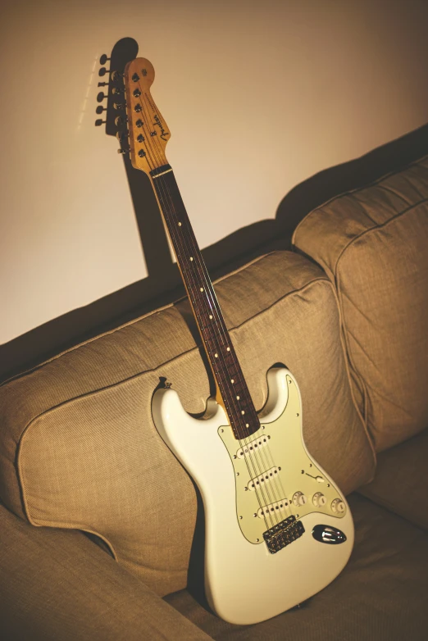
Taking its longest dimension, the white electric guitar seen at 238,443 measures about 0.94 m.
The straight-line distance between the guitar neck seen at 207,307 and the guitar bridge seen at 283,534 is 0.40 m.
